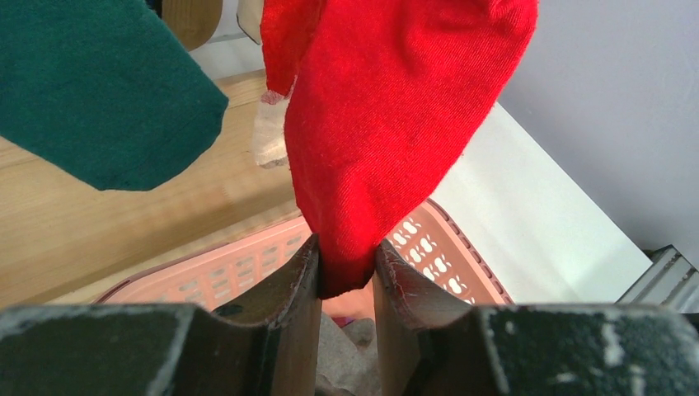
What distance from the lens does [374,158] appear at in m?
0.125

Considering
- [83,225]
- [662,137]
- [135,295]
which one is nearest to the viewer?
[135,295]

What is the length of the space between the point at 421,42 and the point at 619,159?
683 millimetres

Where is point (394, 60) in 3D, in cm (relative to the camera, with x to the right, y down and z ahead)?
(1.6, -5.1, 13.0)

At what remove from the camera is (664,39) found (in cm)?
52.7

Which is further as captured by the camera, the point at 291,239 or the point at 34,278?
the point at 34,278

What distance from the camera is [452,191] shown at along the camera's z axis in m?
0.568

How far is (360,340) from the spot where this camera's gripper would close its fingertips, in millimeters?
270

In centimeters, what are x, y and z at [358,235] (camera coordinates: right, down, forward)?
(0.2, 1.2, 12.2)

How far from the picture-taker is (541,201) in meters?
0.603

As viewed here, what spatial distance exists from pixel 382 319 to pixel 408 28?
0.336 ft

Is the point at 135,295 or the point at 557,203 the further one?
the point at 557,203

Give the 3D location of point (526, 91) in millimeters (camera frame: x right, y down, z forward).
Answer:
(358, -220, 720)

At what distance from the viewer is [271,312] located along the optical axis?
0.233ft

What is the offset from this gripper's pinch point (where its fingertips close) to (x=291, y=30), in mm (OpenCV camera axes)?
(-26, -96, 14)

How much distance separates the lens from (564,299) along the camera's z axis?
1.675 feet

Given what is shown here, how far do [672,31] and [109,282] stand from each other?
2.612 feet

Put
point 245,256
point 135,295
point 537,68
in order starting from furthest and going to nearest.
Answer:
point 537,68
point 245,256
point 135,295

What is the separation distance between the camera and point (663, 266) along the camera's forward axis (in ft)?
1.934

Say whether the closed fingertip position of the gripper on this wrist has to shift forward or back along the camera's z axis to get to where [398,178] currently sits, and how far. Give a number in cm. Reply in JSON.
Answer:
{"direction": "back", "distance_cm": 2.5}

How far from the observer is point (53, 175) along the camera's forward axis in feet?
1.389

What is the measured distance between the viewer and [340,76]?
136 millimetres

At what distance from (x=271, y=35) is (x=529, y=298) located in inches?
19.34

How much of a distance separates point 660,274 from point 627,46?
0.375 m

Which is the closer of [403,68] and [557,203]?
[403,68]

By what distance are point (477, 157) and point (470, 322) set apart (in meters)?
0.628

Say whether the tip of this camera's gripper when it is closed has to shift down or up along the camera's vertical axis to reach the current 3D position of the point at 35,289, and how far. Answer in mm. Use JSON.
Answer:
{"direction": "down", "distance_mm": 74}
